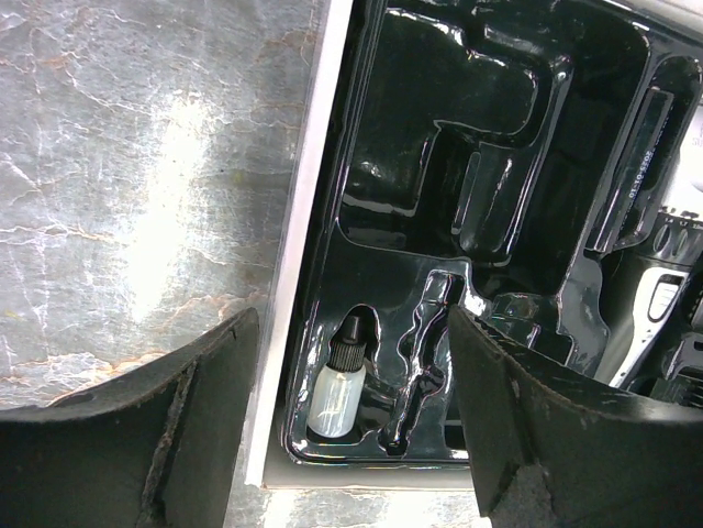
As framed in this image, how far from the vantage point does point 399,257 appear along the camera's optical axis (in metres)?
0.158

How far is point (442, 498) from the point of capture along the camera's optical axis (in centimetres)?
27.7

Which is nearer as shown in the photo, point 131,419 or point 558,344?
point 131,419

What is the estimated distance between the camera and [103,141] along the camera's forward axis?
0.568 ft

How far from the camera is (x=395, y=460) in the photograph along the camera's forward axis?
0.186 m

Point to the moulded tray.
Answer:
[439, 164]

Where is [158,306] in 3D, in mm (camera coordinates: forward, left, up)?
(199, 93, -19)

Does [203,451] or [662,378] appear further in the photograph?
[662,378]

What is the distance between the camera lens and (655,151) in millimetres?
170

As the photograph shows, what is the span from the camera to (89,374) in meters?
0.203

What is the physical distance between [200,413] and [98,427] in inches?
1.49

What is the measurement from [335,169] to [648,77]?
12.3cm

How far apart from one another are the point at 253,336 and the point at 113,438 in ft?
0.262

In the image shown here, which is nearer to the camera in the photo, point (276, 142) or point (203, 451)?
point (203, 451)

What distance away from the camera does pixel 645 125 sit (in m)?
0.165

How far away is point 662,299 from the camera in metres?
0.195

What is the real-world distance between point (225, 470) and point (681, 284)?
20.6 cm

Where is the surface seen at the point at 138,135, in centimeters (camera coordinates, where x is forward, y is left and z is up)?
(17.5, 9.0, 5.3)
